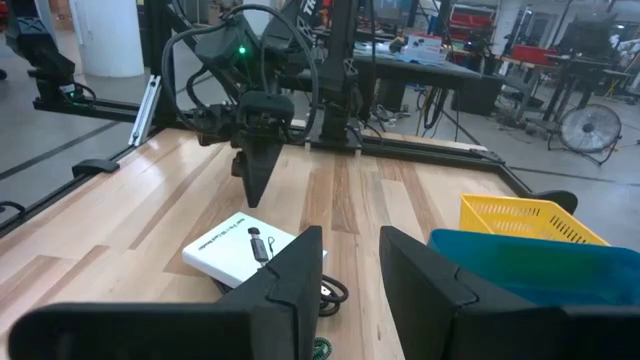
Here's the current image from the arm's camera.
the small blue bin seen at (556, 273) gripper-relative location: Right 26.9 cm, down 18.0 cm, forward 22.6 cm
